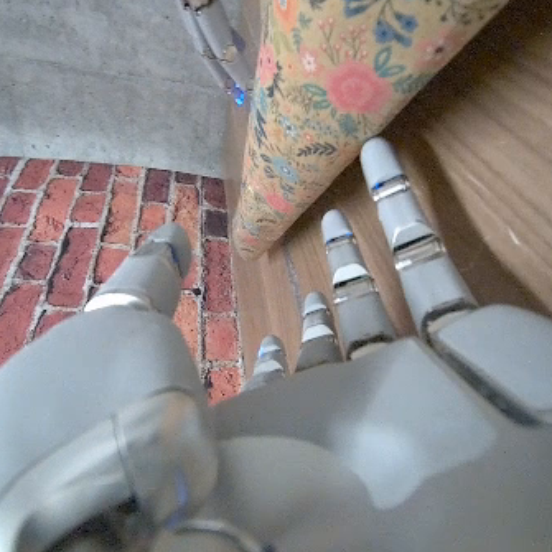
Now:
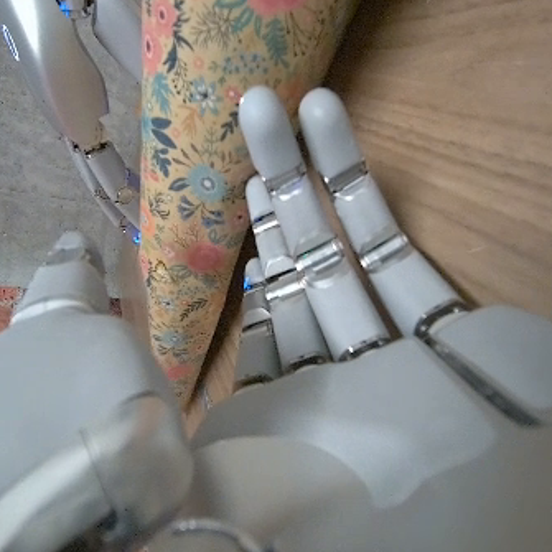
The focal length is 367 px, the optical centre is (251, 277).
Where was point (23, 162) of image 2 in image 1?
[138, 45]
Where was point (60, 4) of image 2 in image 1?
out of view
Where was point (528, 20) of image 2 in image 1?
out of view
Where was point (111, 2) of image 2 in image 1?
out of view
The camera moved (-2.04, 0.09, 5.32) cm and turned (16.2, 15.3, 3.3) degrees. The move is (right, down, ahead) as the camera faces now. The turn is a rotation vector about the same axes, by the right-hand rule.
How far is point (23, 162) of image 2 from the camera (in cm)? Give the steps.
Same point in image 1: (138, 45)
Lens distortion: small, but non-square pixels can throw off triangulation
Depth by eye ≈ 75.5 cm
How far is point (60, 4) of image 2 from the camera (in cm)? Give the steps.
Same point in image 1: out of view, so can't triangulate
Depth by eye ≈ 22.1 cm
